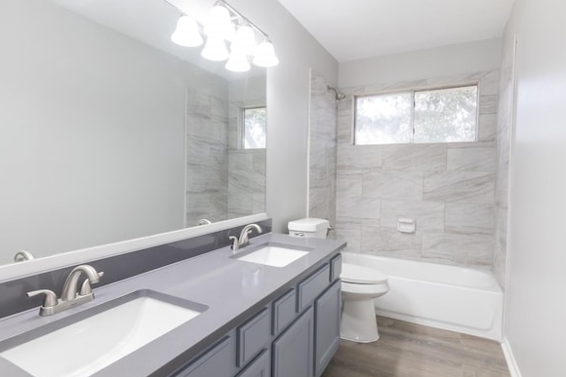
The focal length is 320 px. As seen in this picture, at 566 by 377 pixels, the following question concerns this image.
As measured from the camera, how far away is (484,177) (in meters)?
3.13

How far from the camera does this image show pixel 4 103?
0.96 metres

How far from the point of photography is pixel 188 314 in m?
1.06

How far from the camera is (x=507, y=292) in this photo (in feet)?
7.75

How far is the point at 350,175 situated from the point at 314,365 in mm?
2353

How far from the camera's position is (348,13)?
264cm

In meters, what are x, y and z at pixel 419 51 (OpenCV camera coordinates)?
(1.41, -1.43, 3.38)

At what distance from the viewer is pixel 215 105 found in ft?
6.30

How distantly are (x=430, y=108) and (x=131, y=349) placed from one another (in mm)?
3426

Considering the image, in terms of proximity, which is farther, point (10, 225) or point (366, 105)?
point (366, 105)

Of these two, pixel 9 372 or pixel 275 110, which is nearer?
pixel 9 372

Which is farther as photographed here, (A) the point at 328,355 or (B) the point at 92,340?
(A) the point at 328,355

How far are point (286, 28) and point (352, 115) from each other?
1.43 metres

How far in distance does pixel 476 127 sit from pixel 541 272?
6.50ft

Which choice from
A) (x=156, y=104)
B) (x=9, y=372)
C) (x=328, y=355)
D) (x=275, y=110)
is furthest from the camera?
(x=275, y=110)

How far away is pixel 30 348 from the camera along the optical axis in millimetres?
845

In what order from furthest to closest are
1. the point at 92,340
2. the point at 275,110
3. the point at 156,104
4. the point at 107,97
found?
the point at 275,110, the point at 156,104, the point at 107,97, the point at 92,340

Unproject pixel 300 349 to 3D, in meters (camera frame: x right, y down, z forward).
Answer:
(0.08, 0.77, 1.52)

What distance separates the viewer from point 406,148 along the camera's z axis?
11.3 feet

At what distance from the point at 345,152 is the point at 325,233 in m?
1.32

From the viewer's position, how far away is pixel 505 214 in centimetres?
246

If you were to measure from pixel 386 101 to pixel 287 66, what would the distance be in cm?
150

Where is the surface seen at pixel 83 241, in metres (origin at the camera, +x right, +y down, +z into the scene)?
(-0.75, 0.20, 1.18)
